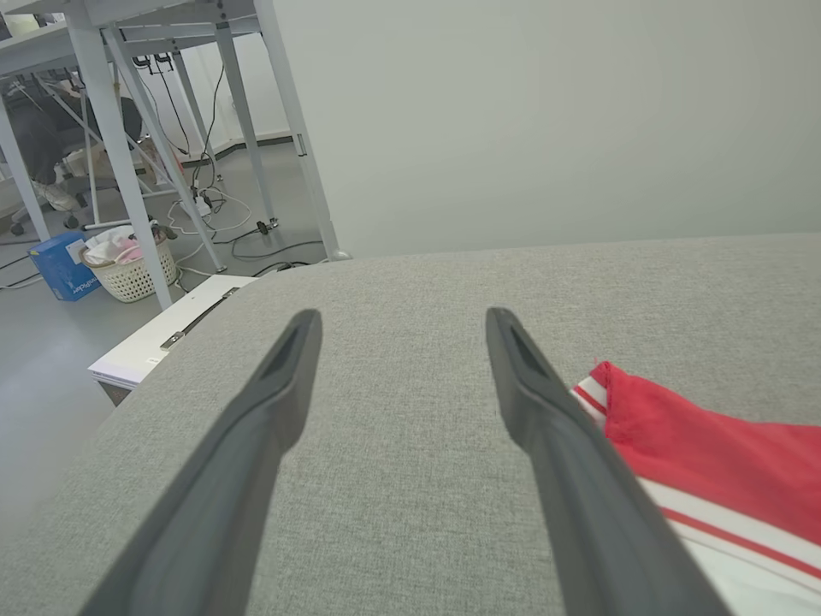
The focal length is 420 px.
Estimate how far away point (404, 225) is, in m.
0.703
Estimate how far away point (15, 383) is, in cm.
109.1
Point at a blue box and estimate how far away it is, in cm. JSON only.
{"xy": [68, 276], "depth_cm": 139.2}
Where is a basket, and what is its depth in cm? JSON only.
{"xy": [122, 276], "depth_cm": 126.4}
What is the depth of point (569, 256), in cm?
39.2
